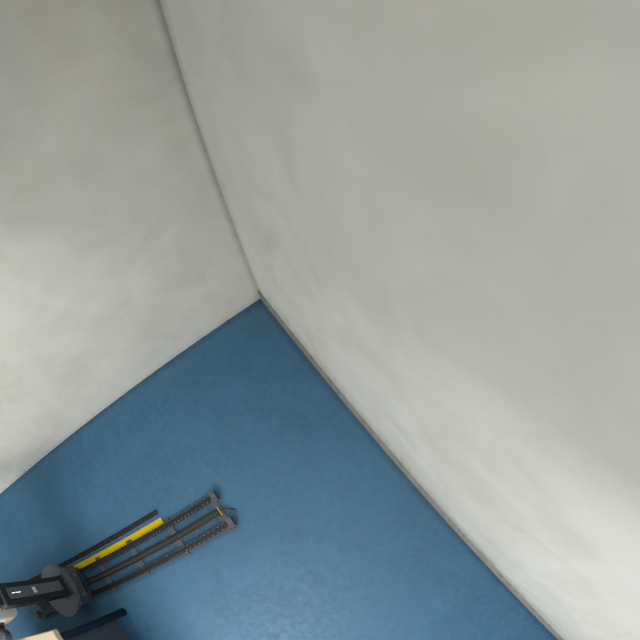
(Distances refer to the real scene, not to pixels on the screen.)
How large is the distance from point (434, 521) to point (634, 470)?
1742mm

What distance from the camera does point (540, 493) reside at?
1.908 ft

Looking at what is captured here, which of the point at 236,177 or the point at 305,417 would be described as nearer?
the point at 236,177

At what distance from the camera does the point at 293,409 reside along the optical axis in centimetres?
208.9

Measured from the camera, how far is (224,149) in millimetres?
1105

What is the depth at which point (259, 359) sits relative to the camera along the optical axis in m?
2.279

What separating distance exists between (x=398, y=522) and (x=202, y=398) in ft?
5.282

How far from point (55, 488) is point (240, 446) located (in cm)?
188.4

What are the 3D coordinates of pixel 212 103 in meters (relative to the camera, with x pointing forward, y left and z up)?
(0.901, 0.386, 0.778)

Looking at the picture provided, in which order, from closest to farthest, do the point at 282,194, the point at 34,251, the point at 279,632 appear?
the point at 282,194, the point at 34,251, the point at 279,632

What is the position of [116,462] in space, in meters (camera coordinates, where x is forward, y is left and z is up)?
(1.922, 1.583, -1.109)

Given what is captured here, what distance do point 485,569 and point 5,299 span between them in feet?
10.678

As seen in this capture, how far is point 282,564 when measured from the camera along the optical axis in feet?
5.197

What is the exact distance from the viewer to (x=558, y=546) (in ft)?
1.956

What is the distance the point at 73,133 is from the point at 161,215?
65.5 centimetres

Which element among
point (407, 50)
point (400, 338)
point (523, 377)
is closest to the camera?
point (407, 50)

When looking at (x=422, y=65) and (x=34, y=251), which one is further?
(x=34, y=251)

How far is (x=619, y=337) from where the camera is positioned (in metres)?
0.261

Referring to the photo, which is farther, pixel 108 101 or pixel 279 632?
pixel 279 632

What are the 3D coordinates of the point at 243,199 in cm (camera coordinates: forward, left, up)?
(130.6, 34.1, 53.7)

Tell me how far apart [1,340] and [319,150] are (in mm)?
1909

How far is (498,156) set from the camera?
29.3 centimetres

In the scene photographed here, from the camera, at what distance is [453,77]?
26.5 centimetres
